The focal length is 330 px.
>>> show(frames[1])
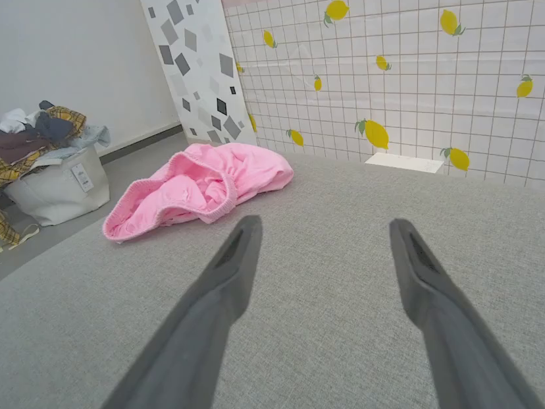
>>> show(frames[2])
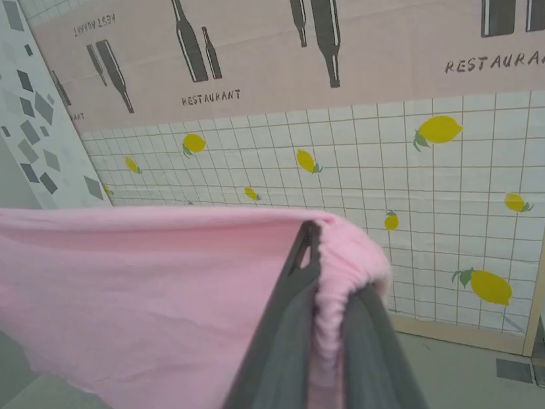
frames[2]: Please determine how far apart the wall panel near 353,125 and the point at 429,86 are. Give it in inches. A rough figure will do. 6
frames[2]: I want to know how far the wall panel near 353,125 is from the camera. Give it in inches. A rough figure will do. 25
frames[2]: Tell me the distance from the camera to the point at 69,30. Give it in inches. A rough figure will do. 35
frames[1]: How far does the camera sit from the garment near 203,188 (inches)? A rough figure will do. 17
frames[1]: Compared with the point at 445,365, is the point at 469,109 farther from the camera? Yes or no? yes
